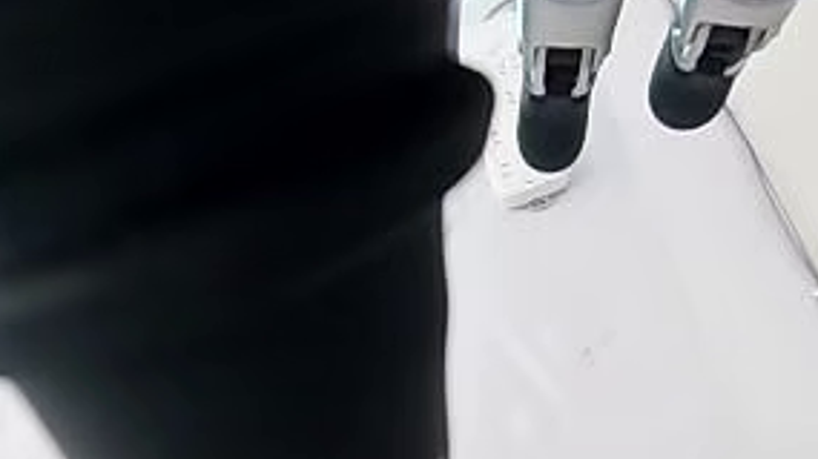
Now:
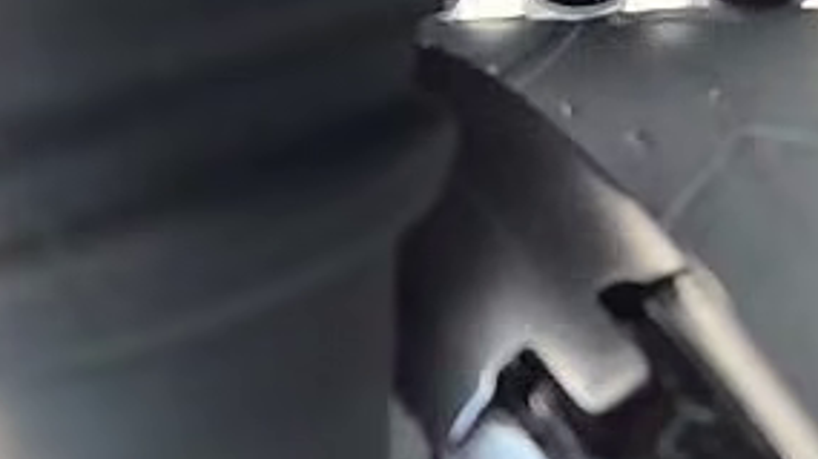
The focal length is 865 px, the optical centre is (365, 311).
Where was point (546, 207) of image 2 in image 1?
moved
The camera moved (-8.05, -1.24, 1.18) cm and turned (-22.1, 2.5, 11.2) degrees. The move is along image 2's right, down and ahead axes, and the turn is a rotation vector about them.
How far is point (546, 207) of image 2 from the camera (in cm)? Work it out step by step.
Match in image 1: it moved, so can't triangulate
Depth ≈ 6.8 cm
